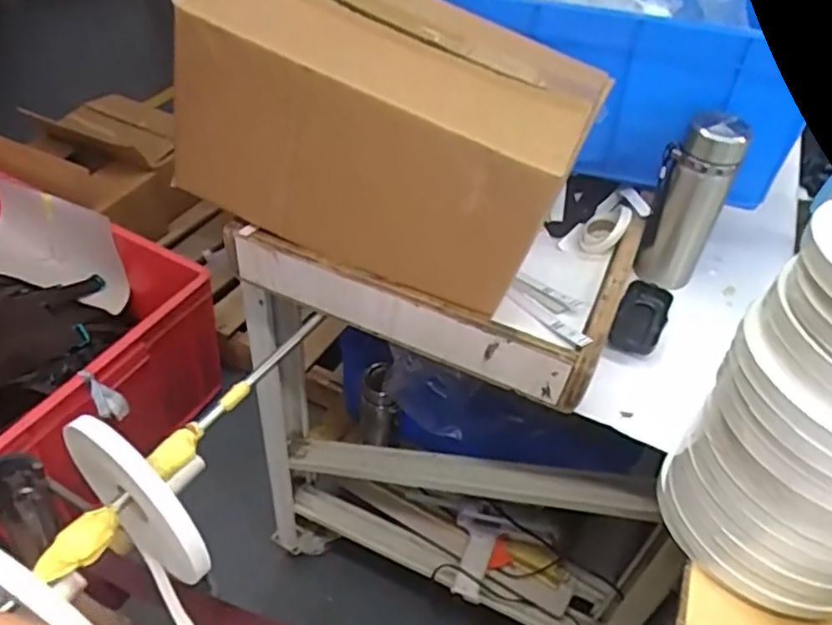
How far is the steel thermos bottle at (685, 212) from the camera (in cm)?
73.7
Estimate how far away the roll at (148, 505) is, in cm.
53.9
